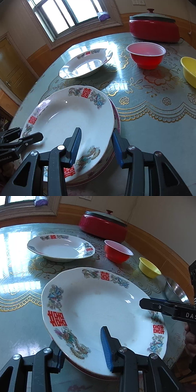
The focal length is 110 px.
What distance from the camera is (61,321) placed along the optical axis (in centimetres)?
10.6

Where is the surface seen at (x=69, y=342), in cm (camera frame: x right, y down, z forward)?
(-2.6, 4.4, 8.6)

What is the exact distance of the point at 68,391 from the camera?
0.288ft

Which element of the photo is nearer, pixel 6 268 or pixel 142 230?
pixel 6 268

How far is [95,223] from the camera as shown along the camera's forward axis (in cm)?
50.7

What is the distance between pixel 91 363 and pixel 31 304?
0.465ft

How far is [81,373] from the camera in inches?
4.40

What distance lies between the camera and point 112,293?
0.683 feet

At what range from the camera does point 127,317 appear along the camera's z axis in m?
0.182

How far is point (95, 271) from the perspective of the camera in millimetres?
206

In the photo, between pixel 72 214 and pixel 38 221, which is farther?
pixel 72 214

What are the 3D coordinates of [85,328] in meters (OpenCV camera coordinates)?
(-0.015, 0.046, 0.133)

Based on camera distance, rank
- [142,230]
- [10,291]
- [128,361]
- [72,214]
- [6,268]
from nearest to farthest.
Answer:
[128,361], [10,291], [6,268], [72,214], [142,230]

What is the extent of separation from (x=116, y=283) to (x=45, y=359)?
18.9 centimetres

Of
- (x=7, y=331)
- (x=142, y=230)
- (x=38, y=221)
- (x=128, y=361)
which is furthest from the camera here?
(x=142, y=230)

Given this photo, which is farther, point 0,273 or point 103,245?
point 103,245

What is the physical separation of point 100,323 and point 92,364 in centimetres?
8.3

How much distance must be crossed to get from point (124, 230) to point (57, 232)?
0.412 m

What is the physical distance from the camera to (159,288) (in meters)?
0.387

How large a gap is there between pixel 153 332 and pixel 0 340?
0.245 meters

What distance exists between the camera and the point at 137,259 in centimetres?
53.3

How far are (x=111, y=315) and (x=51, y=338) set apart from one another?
4.01 inches

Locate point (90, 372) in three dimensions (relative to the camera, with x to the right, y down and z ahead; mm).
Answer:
(-4, 60, 64)
